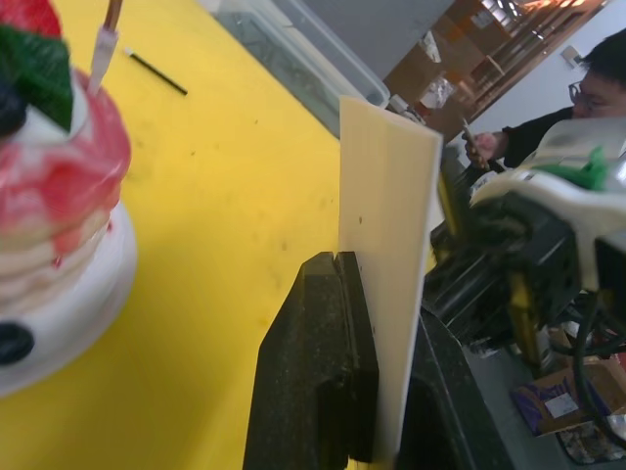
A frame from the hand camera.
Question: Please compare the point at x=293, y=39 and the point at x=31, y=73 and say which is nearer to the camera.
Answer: The point at x=31, y=73

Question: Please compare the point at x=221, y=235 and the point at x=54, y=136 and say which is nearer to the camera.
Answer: The point at x=54, y=136

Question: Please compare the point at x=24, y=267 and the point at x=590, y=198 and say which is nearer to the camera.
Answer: The point at x=24, y=267

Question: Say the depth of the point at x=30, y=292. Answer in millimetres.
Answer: 124 mm

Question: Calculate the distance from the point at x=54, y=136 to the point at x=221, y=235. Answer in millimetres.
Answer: 124 mm

